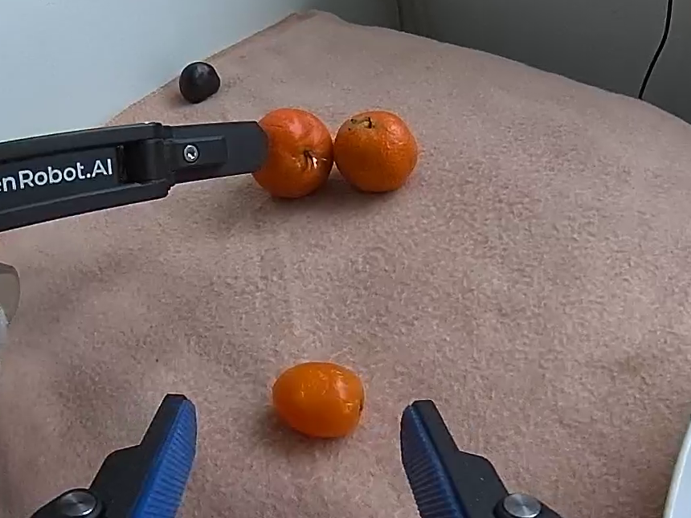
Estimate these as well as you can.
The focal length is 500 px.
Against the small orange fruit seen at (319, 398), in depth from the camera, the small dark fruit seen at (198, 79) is farther.
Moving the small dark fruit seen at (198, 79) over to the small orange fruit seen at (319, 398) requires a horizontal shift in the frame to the right.
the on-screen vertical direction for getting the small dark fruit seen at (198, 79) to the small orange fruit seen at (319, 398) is down
